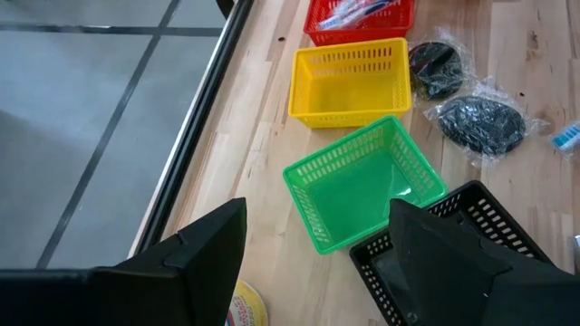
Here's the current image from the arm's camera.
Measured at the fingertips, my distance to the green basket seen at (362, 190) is 28.2cm.
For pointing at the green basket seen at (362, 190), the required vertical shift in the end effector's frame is down.
